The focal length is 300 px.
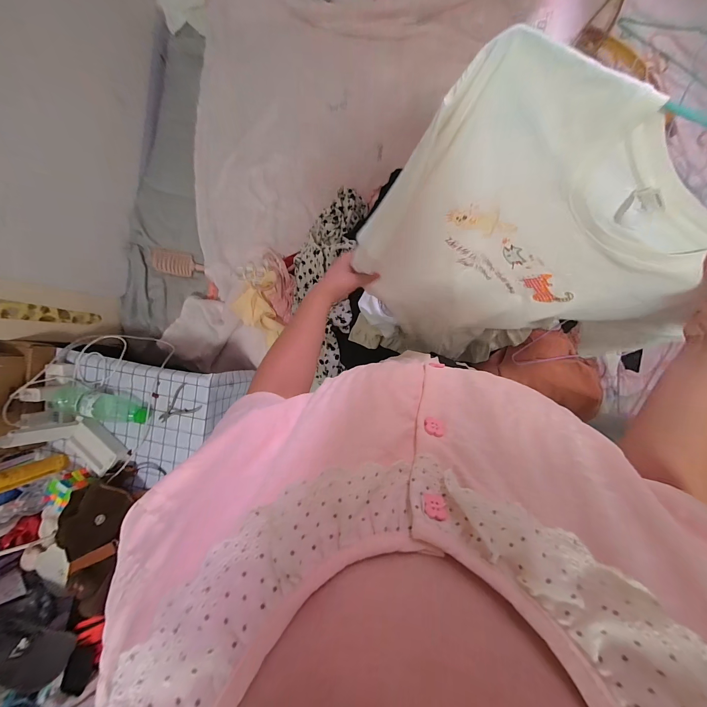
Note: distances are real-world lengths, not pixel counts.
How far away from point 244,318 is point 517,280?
0.748 metres

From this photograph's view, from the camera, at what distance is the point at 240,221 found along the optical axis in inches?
38.39

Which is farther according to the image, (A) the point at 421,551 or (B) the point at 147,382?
(B) the point at 147,382

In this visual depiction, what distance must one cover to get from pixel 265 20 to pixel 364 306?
910 mm

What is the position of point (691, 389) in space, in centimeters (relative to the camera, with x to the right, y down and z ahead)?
(36.1, 3.9, 32.0)

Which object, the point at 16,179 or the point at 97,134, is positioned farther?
the point at 97,134

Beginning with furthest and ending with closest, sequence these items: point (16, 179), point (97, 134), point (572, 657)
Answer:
point (97, 134)
point (16, 179)
point (572, 657)

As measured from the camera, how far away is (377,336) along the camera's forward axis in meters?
0.791

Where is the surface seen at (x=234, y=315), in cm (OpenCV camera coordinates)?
(-36.5, -11.8, 92.0)

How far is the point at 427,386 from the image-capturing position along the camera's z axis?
0.268 meters

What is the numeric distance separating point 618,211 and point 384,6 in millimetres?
974

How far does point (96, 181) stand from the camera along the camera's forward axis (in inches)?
33.54

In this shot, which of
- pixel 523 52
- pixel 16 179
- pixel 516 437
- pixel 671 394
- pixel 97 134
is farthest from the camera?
pixel 97 134

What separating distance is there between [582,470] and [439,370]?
12.9 cm

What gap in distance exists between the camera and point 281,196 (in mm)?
939

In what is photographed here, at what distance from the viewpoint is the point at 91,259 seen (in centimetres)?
89.0

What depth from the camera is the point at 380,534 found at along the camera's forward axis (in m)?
0.179

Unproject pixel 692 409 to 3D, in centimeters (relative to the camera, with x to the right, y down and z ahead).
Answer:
(35.7, 5.9, 31.5)

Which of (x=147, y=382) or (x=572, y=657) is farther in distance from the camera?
(x=147, y=382)

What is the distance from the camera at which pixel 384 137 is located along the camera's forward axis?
0.874m

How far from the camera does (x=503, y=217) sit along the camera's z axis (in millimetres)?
404

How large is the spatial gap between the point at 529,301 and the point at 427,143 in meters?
0.318

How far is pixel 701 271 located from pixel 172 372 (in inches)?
36.26
